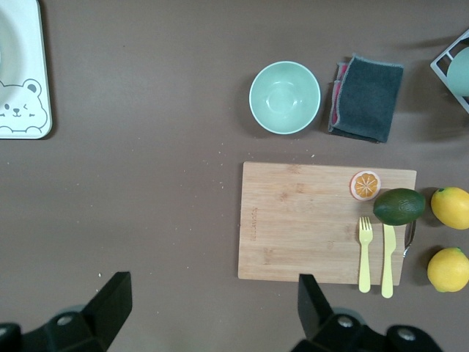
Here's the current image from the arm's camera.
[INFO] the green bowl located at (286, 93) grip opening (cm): 11.8
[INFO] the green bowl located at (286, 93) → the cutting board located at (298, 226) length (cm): 25.3
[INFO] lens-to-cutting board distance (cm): 55.3
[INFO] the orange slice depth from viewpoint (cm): 53.1
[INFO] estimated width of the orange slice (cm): 5.6
